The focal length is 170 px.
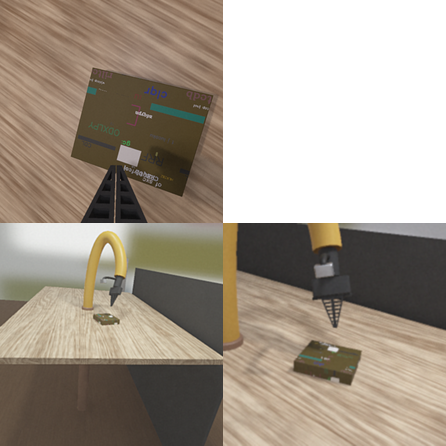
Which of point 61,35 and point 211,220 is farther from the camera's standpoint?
point 61,35

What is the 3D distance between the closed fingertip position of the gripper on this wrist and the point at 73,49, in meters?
0.19

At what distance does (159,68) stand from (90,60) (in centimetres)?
9.7

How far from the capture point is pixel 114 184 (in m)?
0.12

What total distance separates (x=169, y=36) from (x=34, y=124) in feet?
0.77

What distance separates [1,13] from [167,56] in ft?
0.90

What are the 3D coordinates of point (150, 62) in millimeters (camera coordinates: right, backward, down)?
(51, -220, -64)

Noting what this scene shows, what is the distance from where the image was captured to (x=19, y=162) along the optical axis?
0.28 metres

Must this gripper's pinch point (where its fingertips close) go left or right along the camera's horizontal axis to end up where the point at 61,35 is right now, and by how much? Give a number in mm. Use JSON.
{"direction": "left", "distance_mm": 78}

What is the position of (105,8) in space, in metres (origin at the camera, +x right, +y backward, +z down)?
(-0.008, -0.234, -0.144)

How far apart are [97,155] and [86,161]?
17 mm

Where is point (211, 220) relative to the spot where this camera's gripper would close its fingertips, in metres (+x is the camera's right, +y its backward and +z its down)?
(0.121, -0.068, 0.090)

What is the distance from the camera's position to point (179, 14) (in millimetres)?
209

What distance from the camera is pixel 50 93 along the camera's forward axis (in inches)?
10.17

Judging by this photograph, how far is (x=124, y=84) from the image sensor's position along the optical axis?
0.649ft

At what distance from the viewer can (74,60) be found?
0.25 meters

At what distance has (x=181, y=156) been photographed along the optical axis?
183 mm

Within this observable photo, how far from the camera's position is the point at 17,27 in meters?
0.27

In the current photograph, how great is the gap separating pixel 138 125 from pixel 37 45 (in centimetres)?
19.9

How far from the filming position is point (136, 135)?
0.20m

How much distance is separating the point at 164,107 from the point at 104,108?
0.07 m

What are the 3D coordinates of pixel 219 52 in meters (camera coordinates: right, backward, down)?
(0.132, -0.199, -0.071)

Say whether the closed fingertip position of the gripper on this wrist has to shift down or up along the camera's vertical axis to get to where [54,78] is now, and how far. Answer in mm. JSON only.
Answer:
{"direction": "up", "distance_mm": 97}
